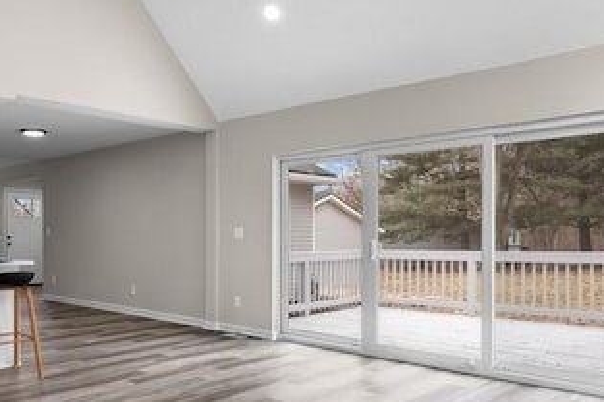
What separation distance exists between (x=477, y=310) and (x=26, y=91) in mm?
5248

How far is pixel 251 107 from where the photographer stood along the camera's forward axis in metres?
6.36

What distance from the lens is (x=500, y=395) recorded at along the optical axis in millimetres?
4593

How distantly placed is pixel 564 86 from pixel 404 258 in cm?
274

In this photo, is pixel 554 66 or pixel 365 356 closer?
pixel 554 66

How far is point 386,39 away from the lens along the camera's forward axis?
16.6 ft

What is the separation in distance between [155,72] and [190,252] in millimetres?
2299

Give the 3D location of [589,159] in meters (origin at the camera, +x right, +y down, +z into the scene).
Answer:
(2.28, -0.35, 5.37)

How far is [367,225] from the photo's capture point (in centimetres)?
572

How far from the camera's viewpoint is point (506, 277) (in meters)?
5.75

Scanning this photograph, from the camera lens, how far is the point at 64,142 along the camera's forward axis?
7.35 m

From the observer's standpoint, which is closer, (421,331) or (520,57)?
(520,57)

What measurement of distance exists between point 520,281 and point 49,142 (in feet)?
19.3

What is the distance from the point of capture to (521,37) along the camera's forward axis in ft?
15.5

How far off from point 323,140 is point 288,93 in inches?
23.5

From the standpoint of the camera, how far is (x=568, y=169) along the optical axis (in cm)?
545

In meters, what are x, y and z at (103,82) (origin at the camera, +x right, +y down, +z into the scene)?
(-1.87, -1.12, 5.19)

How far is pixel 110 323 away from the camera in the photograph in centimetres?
685

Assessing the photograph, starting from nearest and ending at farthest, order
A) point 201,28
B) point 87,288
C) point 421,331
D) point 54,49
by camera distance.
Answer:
point 54,49 → point 201,28 → point 421,331 → point 87,288

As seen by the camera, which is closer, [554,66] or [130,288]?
[554,66]

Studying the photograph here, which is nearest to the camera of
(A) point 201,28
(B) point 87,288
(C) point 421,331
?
(A) point 201,28

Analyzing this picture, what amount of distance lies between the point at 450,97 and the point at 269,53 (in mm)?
1661

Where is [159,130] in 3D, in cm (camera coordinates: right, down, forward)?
(-173, -85, 677)
